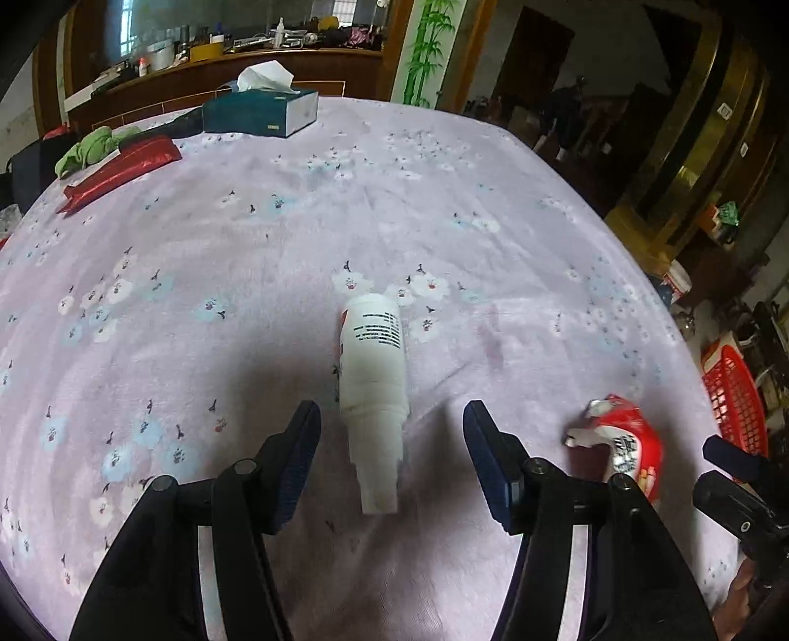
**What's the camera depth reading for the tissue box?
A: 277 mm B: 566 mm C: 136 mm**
A

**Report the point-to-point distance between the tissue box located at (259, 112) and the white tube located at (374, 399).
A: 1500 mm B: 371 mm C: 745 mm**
B

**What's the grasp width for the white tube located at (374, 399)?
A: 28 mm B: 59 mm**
A

